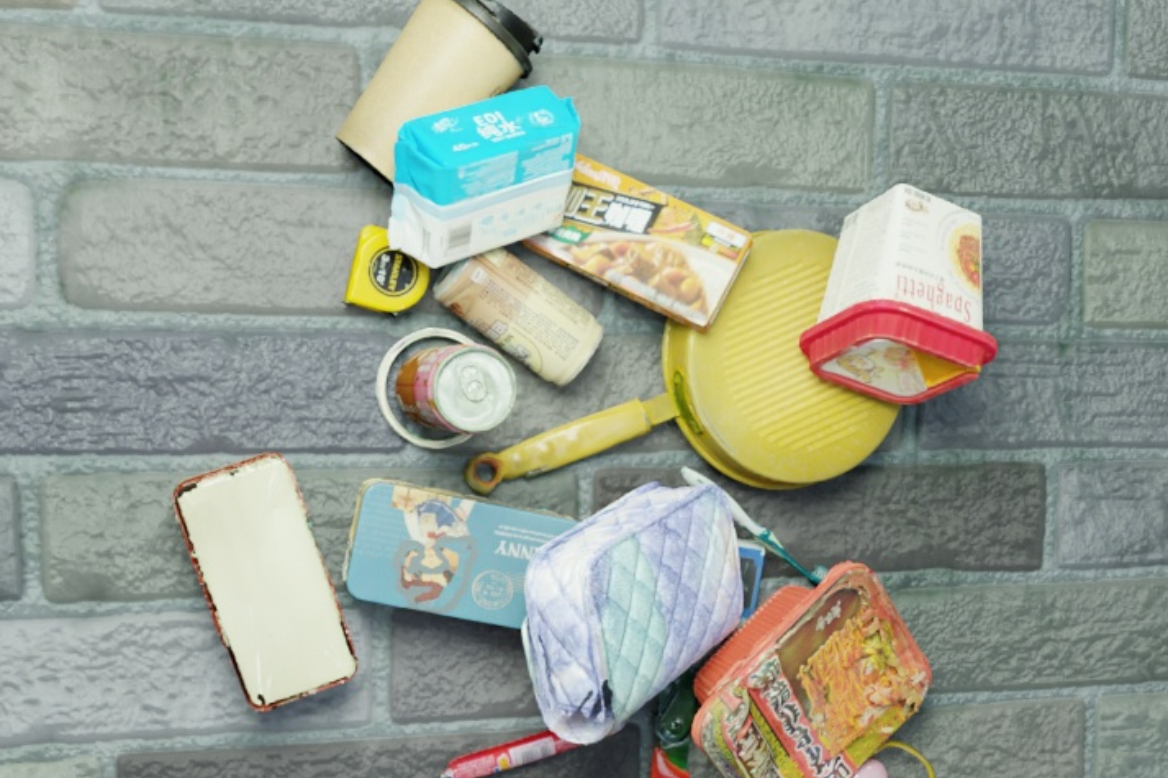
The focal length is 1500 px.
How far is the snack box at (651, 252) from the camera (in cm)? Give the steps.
Opposite edges: (564, 205), (731, 285)
Actual size: about 13.3 cm
Size in the image = sqrt((731 - 564)^2 + (285 - 205)^2) = 185 px
Distance = focal length * actual size / size in the image = 1500 * 13.3 / 185 = 107.8 cm
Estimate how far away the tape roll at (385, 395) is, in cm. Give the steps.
Opposite edges: (428, 327), (428, 450)
Actual size: about 9.0 cm
Size in the image = 450 - 327 = 123 px
Distance = focal length * actual size / size in the image = 1500 * 9.0 / 123 = 109.8 cm
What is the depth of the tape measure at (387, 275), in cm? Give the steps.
Opposite edges: (384, 227), (364, 308)
Actual size: about 5.9 cm
Size in the image = sqrt((384 - 364)^2 + (308 - 227)^2) = 83 px
Distance = focal length * actual size / size in the image = 1500 * 5.9 / 83 = 106.6 cm
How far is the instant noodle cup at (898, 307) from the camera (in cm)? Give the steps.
Opposite edges: (903, 183), (903, 405)
Actual size: about 16.1 cm
Size in the image = 405 - 183 = 222 px
Distance = focal length * actual size / size in the image = 1500 * 16.1 / 222 = 108.8 cm
